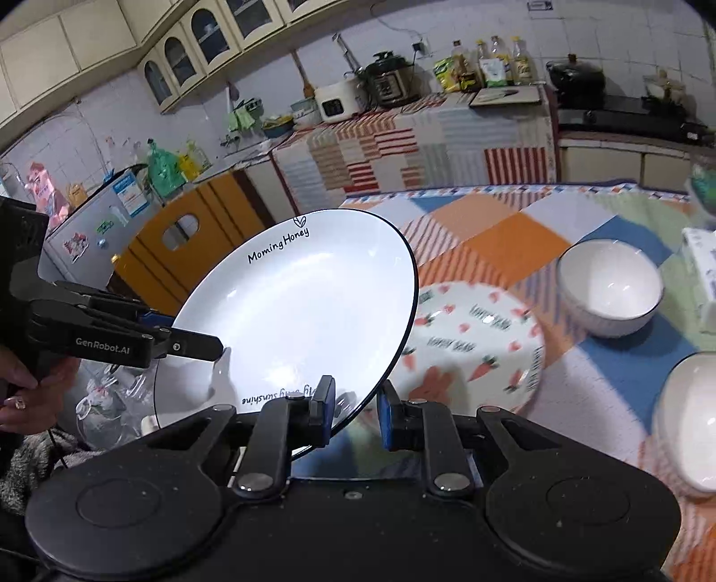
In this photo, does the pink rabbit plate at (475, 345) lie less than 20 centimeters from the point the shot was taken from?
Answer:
Nope
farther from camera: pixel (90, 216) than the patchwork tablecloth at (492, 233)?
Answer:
Yep
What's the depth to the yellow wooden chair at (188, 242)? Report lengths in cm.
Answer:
That's 65.0 centimeters.
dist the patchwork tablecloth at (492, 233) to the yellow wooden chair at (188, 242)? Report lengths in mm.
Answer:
596 millimeters
